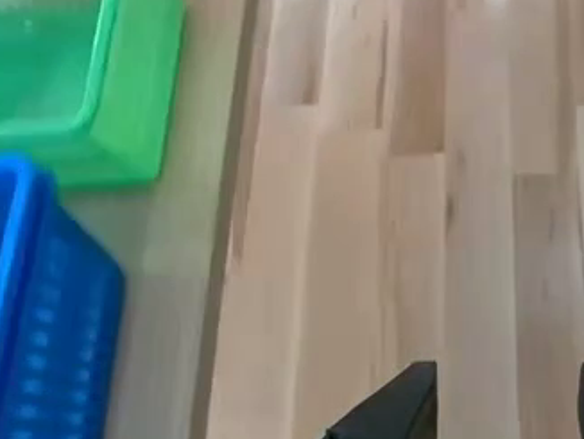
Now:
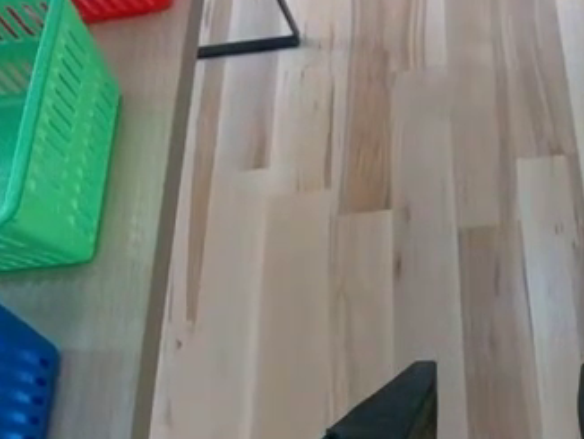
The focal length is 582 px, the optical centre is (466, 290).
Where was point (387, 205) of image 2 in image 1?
[440, 148]
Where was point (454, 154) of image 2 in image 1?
[511, 99]
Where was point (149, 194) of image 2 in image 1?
[215, 117]
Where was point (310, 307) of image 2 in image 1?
[359, 249]
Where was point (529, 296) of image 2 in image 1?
out of view
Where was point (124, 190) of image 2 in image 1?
[189, 112]
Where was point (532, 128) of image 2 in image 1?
out of view
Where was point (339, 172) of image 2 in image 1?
[391, 113]
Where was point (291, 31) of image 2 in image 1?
out of view
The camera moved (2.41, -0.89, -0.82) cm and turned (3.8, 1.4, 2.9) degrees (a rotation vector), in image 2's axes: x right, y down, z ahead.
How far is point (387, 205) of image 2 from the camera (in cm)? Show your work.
In image 1: (440, 148)
Lens distortion: small
Without the rotation = (440, 148) rotated by (-3.8, -1.4, -2.9) degrees = (420, 190)
Shift in x = 420 − 387 = 33 px
Pixels from centre = 420 − 466 = -46 px
Depth = (focal length × move right − pixels from centre × move ahead) ÷ shift = (582 × 2.41 − (-46) × (-0.82)) ÷ 33 = (1402.62 − 37.72) ÷ 33 = 1364.9 ÷ 33 = 41.4 cm
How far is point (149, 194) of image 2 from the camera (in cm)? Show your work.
In image 1: (215, 117)
Lens distortion: small
Without the rotation = (215, 117) rotated by (-3.8, -1.4, -2.9) degrees = (195, 170)
Shift in x = 195 − 149 = 46 px
Pixels from centre = 195 − 466 = -271 px
Depth = (focal length × move right − pixels from centre × move ahead) ÷ shift = (582 × 2.41 − (-271) × (-0.82)) ÷ 46 = (1402.62 − 222.22) ÷ 46 = 1180.4 ÷ 46 = 25.7 cm
